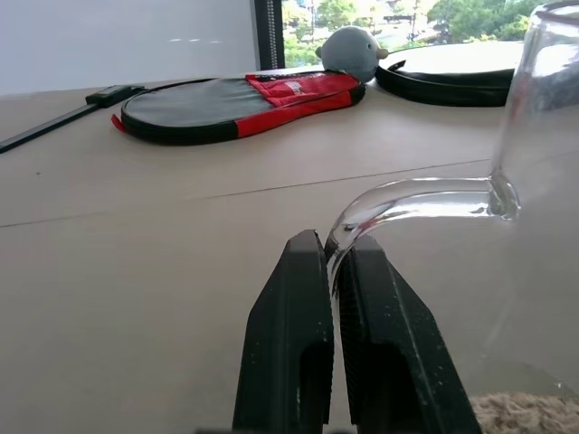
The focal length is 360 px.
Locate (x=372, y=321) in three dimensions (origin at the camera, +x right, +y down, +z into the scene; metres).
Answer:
(0.014, 0.018, 0.063)

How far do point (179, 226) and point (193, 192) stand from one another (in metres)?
0.039

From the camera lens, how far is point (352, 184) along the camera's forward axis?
0.233 m

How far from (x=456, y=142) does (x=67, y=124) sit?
1.236ft

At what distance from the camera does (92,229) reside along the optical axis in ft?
0.662

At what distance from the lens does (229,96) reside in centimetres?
37.2

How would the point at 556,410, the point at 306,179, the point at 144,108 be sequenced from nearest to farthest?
the point at 556,410, the point at 306,179, the point at 144,108

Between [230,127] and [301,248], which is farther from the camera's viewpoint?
[230,127]

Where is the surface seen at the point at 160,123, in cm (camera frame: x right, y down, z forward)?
(-11.7, -8.1, 31.1)

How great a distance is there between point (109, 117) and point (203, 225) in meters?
0.263

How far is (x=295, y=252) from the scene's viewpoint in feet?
0.262

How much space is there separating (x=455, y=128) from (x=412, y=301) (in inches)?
11.24

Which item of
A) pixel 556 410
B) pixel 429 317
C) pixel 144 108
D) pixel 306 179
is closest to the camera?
pixel 429 317

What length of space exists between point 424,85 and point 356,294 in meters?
0.379

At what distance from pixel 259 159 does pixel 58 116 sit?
10.64 inches

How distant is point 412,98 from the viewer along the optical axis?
1.306 ft

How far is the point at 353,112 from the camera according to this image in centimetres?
36.0

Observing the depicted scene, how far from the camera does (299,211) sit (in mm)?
208

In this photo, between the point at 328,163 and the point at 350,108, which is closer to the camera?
the point at 328,163

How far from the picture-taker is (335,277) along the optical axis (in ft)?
0.276

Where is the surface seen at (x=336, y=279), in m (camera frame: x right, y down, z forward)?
(0.010, 0.015, 0.084)

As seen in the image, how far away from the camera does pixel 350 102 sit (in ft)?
1.229
